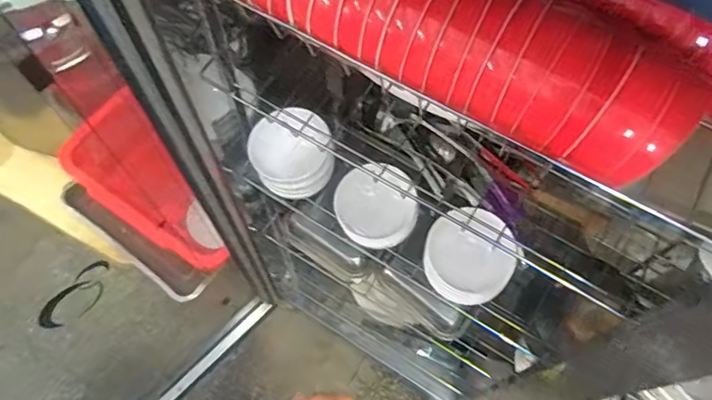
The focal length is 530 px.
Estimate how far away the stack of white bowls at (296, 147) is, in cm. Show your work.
Endpoints: (290, 106), (290, 199)
Real size ≈ 14.7 cm
Size in the image = 199 - 106 = 93 px
Distance = focal length · real size / size in the image = 530 · 14.7 / 93 = 83.8 cm
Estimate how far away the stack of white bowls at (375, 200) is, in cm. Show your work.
Endpoints: (375, 162), (375, 249)
Real size ≈ 13.4 cm
Size in the image = 249 - 162 = 87 px
Distance = focal length · real size / size in the image = 530 · 13.4 / 87 = 81.6 cm
